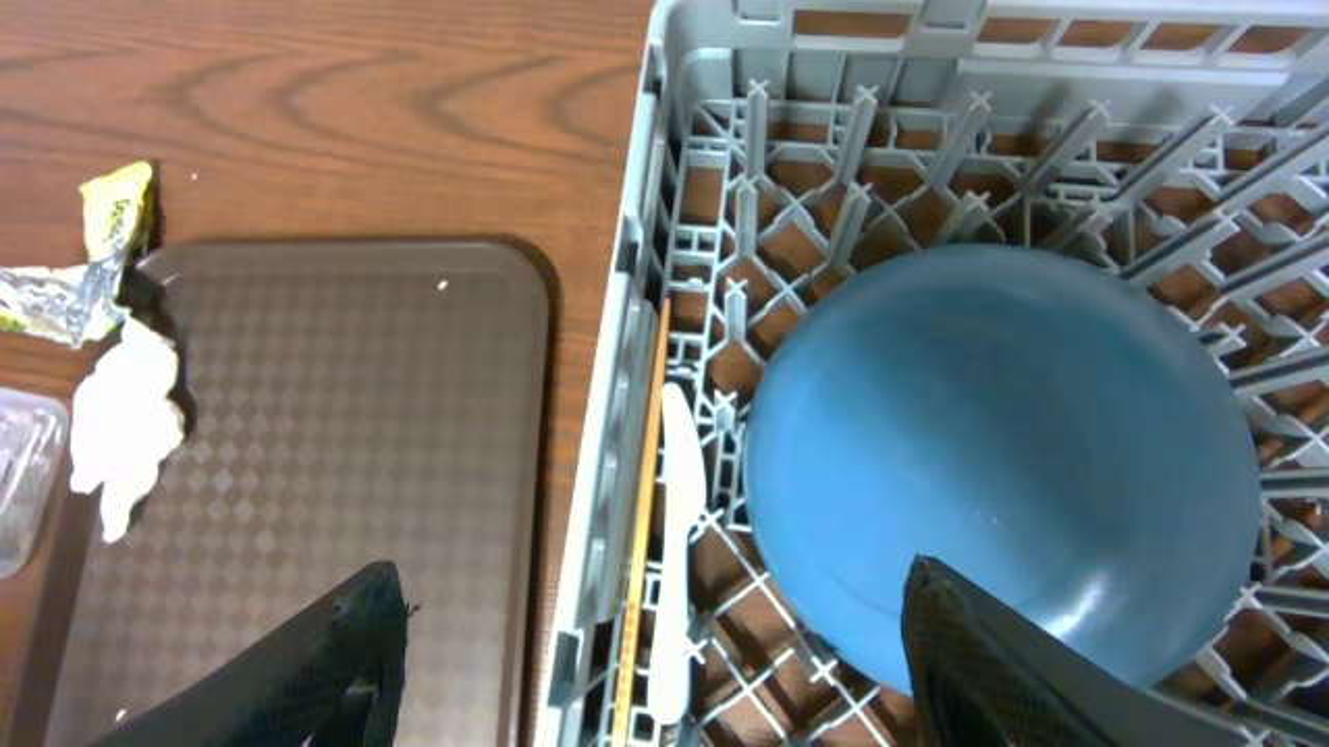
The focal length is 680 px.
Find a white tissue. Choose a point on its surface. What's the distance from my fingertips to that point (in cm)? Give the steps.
Where the fingertips would meet: pixel (656, 617), depth ≈ 9.5 cm
White tissue: pixel (127, 432), depth ≈ 41.1 cm
Ahead = object depth − fingertip depth = 41.1 − 9.5 = 31.6 cm
Right of the fingertips ≈ -32.6 cm
Down from the fingertips ≈ 0.4 cm
Total distance = √(ahead² + right² + down²) = √(31.6² + (-32.6)² + 0.4²) = 45.4 cm
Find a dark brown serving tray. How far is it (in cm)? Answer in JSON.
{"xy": [354, 463], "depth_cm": 40.4}
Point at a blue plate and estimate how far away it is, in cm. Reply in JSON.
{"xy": [999, 432], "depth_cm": 24.0}
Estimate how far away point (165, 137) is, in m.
0.48
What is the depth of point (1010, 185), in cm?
39.5
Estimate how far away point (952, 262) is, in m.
0.27
